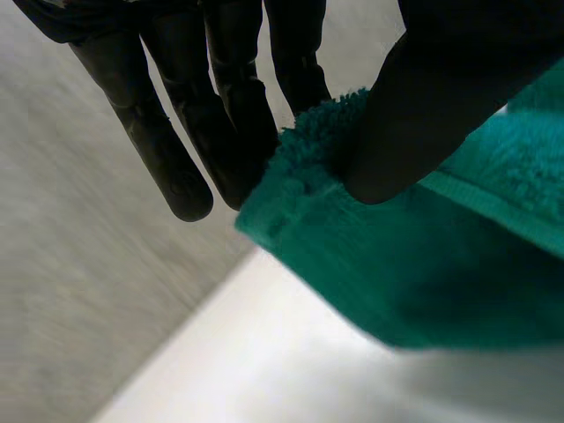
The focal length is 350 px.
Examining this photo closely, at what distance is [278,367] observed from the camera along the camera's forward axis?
0.32 meters

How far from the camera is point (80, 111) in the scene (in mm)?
549

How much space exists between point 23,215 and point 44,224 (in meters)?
0.03

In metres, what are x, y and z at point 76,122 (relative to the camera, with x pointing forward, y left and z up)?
(0.544, 0.328, 0.147)

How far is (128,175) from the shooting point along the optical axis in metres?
0.57

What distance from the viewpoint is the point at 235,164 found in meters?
0.13

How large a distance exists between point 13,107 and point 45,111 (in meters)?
0.04

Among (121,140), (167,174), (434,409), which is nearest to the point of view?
(167,174)

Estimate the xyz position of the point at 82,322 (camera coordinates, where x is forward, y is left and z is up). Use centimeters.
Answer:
(51.5, 30.1, -16.2)

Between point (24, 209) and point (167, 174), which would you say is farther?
point (24, 209)

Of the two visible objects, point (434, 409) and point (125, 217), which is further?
point (125, 217)

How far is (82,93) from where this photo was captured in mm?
554

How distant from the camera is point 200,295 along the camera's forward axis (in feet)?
2.01

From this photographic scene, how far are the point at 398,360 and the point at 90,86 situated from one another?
1.962ft

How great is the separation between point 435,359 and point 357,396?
0.196ft

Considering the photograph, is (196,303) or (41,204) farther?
(196,303)

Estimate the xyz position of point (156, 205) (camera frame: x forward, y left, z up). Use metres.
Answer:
(0.593, 0.217, 0.015)

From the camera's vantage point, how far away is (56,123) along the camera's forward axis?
0.53m

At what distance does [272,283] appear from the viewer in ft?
1.61

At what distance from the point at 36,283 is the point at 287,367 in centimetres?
40.1

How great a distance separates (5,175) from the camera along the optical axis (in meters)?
0.49

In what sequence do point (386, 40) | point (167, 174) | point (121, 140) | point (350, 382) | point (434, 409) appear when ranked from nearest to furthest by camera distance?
point (167, 174), point (434, 409), point (350, 382), point (121, 140), point (386, 40)

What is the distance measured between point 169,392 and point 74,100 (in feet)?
1.52
